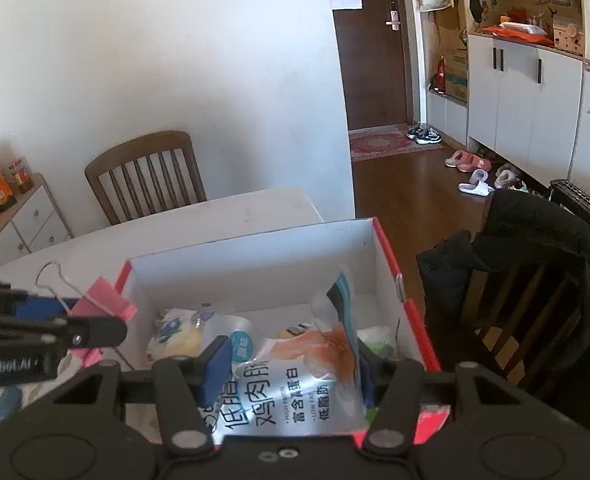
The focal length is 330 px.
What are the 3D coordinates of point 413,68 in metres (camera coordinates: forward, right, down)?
(2.602, 1.062, -1.560)

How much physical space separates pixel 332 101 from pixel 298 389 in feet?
4.160

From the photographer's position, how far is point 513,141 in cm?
174.5

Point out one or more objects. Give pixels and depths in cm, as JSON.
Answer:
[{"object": "black jacket", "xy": [544, 250], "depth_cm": 41.9}, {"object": "silver snack pouch", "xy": [292, 398], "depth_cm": 12.7}, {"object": "red box", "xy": [391, 264], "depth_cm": 28.2}, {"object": "yellow packet", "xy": [174, 338], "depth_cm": 30.2}, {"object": "wooden chair", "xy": [145, 174], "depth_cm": 124.4}]

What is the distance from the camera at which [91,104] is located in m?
1.033

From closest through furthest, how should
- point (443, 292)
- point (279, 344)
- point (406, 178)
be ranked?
1. point (279, 344)
2. point (443, 292)
3. point (406, 178)

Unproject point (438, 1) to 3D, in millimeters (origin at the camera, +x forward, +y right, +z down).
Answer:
(2060, 1185, -2014)

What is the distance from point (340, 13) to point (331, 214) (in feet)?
6.475

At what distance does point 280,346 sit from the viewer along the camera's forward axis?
13.9 centimetres

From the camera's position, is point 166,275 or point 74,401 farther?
point 166,275

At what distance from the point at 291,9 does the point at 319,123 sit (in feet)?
1.565

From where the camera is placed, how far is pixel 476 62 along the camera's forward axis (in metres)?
1.825

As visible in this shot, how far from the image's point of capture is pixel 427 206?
1.906m

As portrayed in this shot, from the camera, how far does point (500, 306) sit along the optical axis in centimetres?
57.3

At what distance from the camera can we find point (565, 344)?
15.62 inches

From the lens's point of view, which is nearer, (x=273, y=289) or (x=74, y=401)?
(x=74, y=401)

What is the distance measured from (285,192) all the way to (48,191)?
119.3 centimetres

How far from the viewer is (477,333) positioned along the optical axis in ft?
2.231
